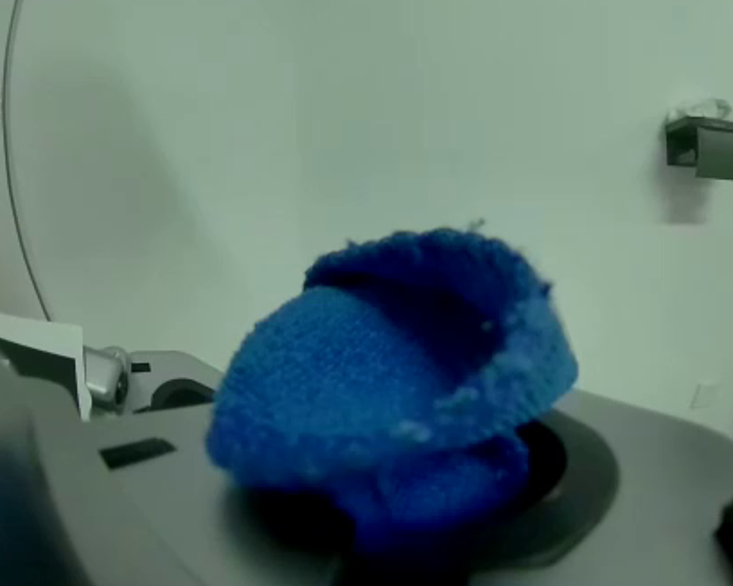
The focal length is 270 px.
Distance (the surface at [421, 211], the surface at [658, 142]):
62.7 centimeters
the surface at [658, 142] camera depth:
32.8 centimeters
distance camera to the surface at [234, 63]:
53.5 centimeters
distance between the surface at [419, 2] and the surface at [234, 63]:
52.9 centimeters
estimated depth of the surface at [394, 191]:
67.8 centimeters
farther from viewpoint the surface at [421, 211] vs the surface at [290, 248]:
the surface at [290, 248]
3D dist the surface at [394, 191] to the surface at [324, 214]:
23.6 centimeters
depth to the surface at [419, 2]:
46.9 centimeters
